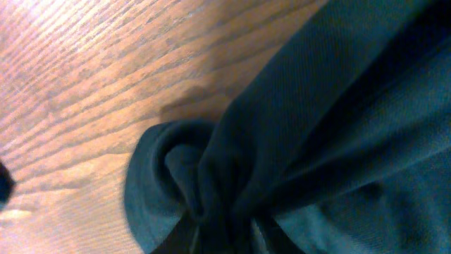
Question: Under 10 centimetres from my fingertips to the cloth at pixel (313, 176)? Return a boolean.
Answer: true

